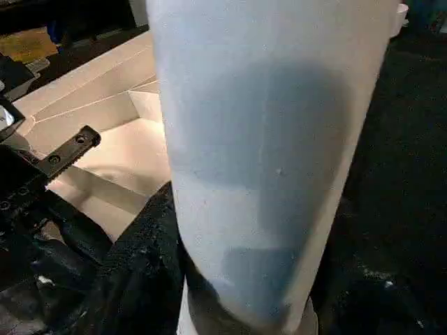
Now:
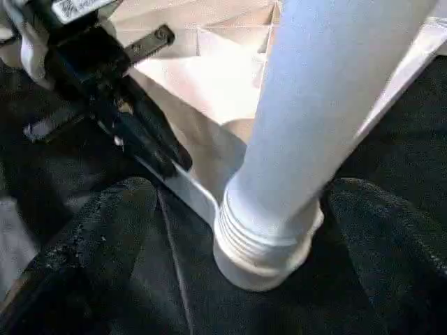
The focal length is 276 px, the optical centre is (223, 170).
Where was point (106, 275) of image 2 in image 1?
on the gripper
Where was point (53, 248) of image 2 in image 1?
on the gripper
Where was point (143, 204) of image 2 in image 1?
on the gripper
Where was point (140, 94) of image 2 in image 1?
moved
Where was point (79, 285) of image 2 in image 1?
on the gripper
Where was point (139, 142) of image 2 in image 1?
moved
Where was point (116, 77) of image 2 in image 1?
moved
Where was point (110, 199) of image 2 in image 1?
on the gripper
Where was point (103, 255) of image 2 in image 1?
on the gripper
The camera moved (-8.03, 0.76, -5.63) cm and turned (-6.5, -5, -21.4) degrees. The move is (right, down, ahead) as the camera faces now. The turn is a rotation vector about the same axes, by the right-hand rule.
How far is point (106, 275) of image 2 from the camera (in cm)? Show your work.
Match in image 1: it moves with the camera, so can't triangulate
Depth ≈ 6.8 cm
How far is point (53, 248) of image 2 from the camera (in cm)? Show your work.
Match in image 1: it moves with the camera, so can't triangulate
Depth ≈ 6.0 cm
